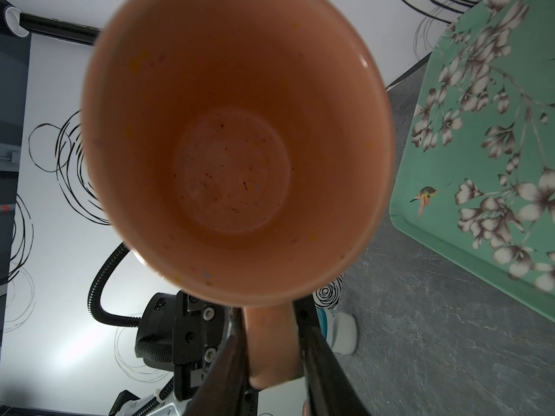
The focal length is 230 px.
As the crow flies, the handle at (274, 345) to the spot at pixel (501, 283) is 28 cm.
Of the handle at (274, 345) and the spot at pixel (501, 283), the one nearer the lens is the handle at (274, 345).
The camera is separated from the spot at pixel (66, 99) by 63 cm.
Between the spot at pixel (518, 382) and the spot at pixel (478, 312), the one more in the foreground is the spot at pixel (518, 382).
